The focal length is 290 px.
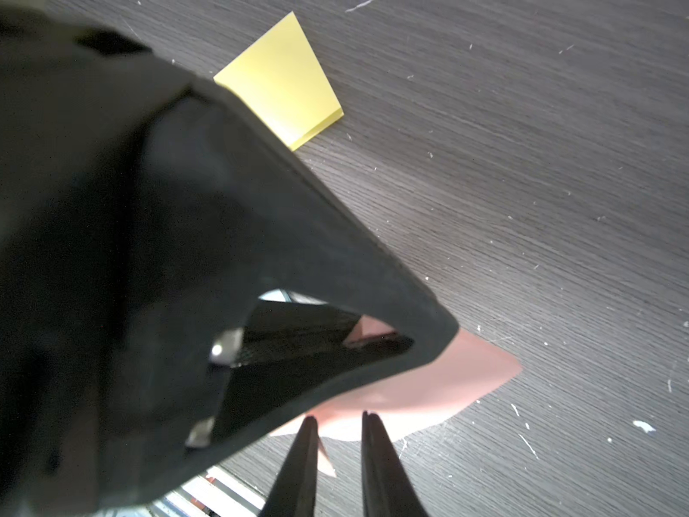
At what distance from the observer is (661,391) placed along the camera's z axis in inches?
7.39

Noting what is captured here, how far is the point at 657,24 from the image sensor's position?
17.5cm

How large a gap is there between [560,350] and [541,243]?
0.071 metres

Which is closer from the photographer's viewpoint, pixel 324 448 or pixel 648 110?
pixel 648 110

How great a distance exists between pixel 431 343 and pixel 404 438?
0.610 feet

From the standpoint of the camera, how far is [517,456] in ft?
0.685

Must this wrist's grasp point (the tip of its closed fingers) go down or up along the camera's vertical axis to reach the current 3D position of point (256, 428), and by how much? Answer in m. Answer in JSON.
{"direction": "up", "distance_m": 0.018}

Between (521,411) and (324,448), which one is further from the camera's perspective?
(324,448)

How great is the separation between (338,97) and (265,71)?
5.6 cm

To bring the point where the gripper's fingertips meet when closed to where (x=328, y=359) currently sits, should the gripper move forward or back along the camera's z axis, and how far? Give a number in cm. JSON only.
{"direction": "back", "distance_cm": 2.3}

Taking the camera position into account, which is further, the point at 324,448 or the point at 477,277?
the point at 324,448

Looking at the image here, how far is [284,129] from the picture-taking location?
21.6cm

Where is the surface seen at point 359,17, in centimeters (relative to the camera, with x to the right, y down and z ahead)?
(1.1, -16.2, 21.0)

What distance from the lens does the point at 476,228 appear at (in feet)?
0.668

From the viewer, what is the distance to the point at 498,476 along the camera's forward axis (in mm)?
212

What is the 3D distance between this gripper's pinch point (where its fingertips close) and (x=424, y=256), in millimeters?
141

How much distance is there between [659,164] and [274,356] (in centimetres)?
25.1

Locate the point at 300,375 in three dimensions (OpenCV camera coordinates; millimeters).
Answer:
(-10, 26, 68)

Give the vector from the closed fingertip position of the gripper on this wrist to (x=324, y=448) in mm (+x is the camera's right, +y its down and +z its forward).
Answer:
(-17, 95, 143)

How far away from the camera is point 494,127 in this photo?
0.645 feet

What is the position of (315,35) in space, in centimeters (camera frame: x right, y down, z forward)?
(-2.1, -15.5, 21.7)

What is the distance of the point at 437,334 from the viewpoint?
7.6cm

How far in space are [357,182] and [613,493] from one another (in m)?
0.272

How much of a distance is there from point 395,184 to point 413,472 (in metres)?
0.209

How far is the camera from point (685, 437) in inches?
7.35
